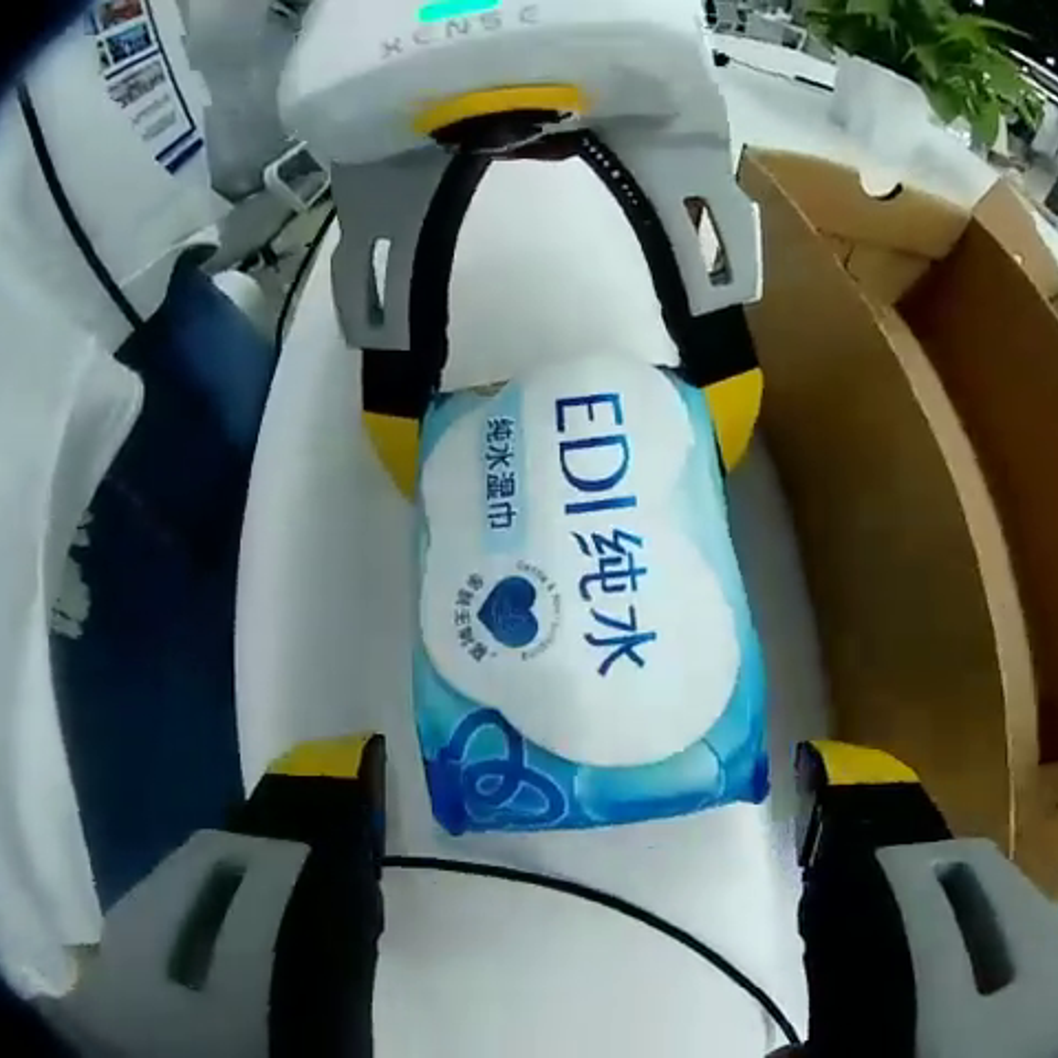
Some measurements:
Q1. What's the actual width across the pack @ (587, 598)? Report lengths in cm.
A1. My estimate is 7.9 cm.

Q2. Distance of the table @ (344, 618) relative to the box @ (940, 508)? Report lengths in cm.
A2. My estimate is 20.0 cm.

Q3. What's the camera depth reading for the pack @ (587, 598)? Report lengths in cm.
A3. Somewhere near 10.4 cm.

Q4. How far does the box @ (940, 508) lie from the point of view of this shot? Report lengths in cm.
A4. About 8.4 cm.

